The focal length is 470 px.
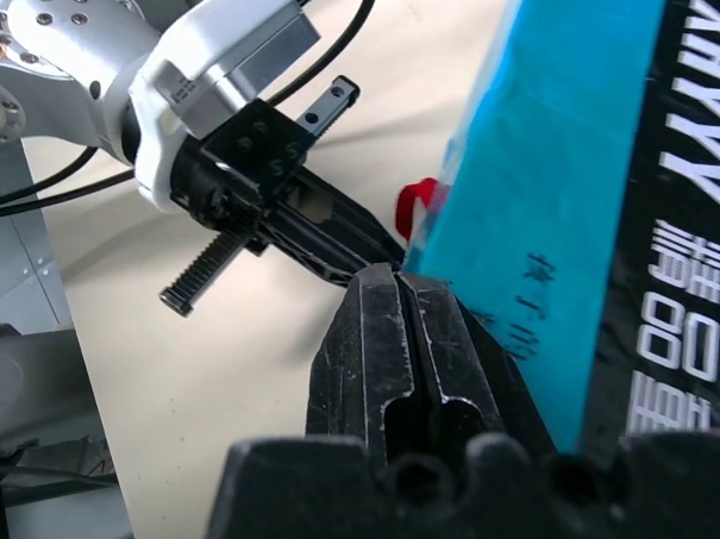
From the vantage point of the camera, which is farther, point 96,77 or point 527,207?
point 96,77

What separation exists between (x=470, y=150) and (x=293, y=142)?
0.240 feet

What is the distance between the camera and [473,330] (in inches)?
3.34

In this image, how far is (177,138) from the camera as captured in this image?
14.7 cm

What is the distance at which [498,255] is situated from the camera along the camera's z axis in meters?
0.092

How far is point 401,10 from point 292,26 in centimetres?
22.4

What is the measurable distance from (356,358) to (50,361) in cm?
34.3

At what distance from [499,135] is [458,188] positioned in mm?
20

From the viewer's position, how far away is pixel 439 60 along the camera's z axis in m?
0.298

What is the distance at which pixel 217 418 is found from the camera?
217 mm

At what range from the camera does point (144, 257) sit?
0.266m

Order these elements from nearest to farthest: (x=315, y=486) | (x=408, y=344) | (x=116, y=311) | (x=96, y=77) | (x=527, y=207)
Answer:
(x=315, y=486) < (x=408, y=344) < (x=527, y=207) < (x=96, y=77) < (x=116, y=311)

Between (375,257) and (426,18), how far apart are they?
0.233 m

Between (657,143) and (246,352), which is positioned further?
(246,352)

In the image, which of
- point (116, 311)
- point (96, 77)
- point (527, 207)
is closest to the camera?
point (527, 207)

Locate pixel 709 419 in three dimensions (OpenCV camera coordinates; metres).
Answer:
(0.068, 0.029, 0.091)

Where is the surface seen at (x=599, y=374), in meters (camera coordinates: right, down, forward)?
(0.046, 0.020, 0.090)

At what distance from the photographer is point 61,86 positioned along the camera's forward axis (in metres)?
0.180

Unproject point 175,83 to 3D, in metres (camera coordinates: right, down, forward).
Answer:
(-0.052, -0.052, 0.131)

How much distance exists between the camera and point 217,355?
0.755ft

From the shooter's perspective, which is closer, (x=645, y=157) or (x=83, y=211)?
(x=645, y=157)

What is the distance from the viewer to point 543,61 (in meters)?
0.114

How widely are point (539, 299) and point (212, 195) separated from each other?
4.33 inches
